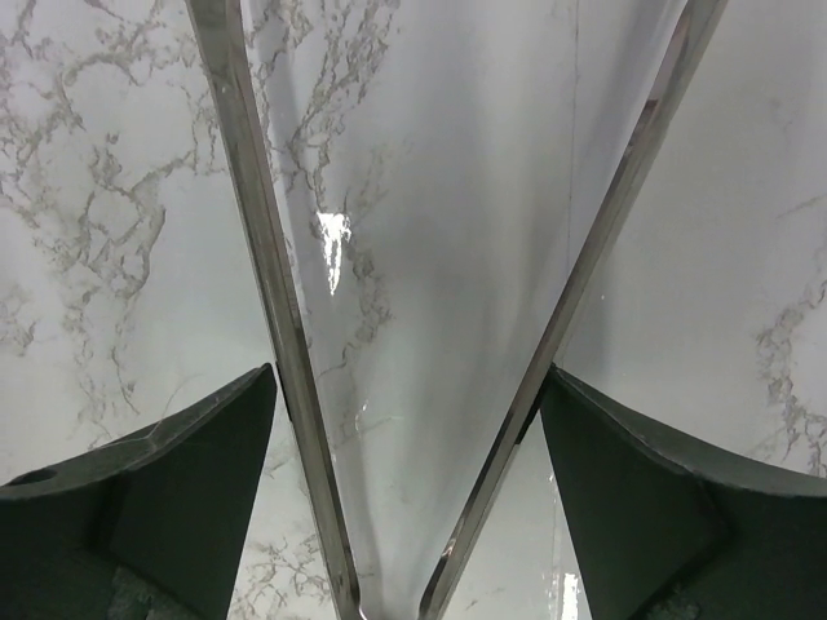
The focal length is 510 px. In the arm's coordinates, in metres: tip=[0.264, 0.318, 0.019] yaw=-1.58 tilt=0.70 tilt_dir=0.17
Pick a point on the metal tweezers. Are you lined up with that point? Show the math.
Metal tweezers: at (262, 226)
Going straight down, the gripper lands at: (409, 372)
Offset right in the image ≈ -0.043 m
Offset up in the image ≈ 0.046 m
Image right, in the arm's axes = (cos(yaw), sin(yaw)) = (cos(-1.58), sin(-1.58)) = (-0.009, -1.000)
Image up, in the arm's axes = (-sin(yaw), cos(yaw)) = (1.000, -0.009)
Move = offset right · image right + offset up · image up = -0.043 · (-0.009, -1.000) + 0.046 · (1.000, -0.009) = (0.046, 0.043) m
Target = tip + move = (0.264, 0.318) + (0.046, 0.043) = (0.310, 0.361) m
Distance to move = √(0.046² + 0.043²) = 0.063 m
Lined up (within 0.02 m)? 0.063 ≥ 0.02, so no
